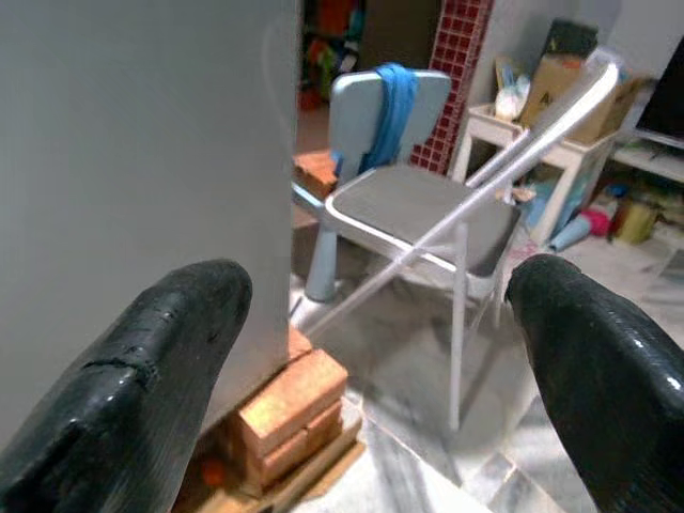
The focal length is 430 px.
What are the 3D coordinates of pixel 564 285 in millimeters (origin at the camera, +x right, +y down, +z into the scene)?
(43, 7, 83)

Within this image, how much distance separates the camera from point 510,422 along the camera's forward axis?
3.268ft

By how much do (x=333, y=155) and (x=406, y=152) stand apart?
242 millimetres

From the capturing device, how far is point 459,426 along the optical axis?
38.37 inches

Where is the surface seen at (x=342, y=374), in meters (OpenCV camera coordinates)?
(0.000, 0.235, 0.822)

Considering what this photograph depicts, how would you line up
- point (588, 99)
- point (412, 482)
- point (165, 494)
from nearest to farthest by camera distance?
1. point (165, 494)
2. point (588, 99)
3. point (412, 482)

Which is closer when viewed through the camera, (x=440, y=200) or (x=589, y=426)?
(x=589, y=426)

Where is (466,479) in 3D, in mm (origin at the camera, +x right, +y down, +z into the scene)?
(255, 467, 875)

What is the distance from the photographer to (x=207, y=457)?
2.762 ft

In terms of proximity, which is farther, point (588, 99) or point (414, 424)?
point (414, 424)

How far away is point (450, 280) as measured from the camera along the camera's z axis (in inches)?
31.83

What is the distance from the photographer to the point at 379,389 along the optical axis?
104.0 cm

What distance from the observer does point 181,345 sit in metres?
0.069

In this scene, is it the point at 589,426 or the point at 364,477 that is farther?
the point at 364,477

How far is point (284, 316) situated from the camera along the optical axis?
0.743 metres

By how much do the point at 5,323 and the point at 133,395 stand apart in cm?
41.0

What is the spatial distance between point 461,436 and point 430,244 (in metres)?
0.470

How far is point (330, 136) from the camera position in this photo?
0.993m

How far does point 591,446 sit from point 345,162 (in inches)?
40.20

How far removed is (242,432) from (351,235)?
0.421m

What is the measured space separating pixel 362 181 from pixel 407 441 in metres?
0.599

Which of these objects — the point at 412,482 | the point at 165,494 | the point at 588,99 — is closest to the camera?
the point at 165,494

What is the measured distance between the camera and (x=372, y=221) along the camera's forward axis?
87.1 centimetres
